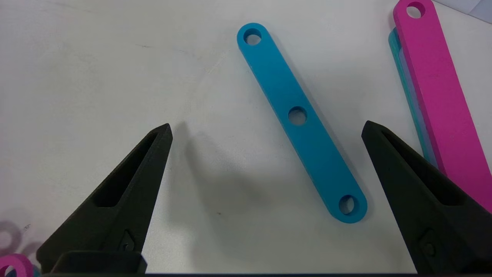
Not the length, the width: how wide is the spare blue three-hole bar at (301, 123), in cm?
1.8 cm.
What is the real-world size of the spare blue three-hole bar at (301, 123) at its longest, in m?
0.117 m.
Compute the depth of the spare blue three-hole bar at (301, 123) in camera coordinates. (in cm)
13.2 cm.
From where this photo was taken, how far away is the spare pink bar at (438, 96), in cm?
12.1 cm.
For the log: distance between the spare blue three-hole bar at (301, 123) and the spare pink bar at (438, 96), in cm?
6.7 cm.
